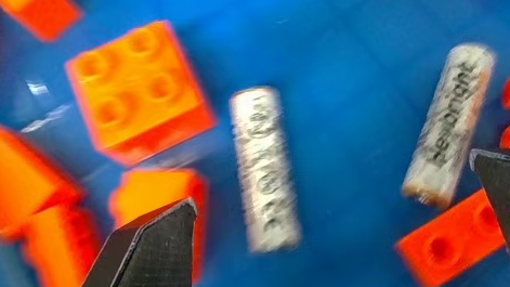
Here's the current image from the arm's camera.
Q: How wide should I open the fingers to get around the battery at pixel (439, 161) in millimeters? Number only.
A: 14
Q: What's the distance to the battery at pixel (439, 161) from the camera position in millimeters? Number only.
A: 118
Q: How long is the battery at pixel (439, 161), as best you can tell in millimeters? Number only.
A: 51
